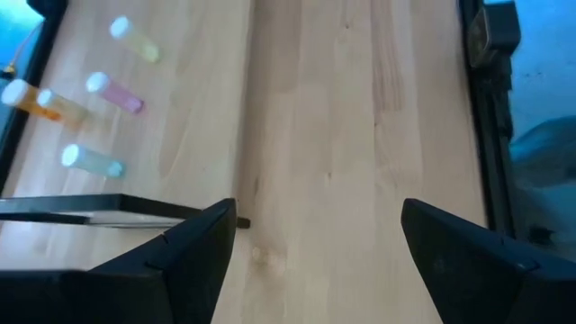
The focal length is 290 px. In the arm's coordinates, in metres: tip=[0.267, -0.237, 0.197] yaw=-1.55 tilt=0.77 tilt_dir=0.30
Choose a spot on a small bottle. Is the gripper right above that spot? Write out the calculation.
Small bottle: pixel (124, 32)
Where the gripper would land: (353, 256)
Gap right in the image: about -0.243 m
Gap up in the image: about 0.256 m
Image right, in the arm's axes = (cos(yaw), sin(yaw)) = (cos(-1.55), sin(-1.55)) = (0.021, -1.000)
Image up, in the arm's axes = (-sin(yaw), cos(yaw)) = (1.000, 0.021)
Move = gap right * image right + gap up * image up = -0.243 * (0.021, -1.000) + 0.256 * (1.000, 0.021) = (0.251, 0.248) m
Goal = tip + move = (0.267, -0.237) + (0.251, 0.248) = (0.518, 0.011) m
Length of the move = sqrt(0.251^2 + 0.248^2) = 0.353 m
Lined up (within 0.02 m)? 0.353 >= 0.02, so no
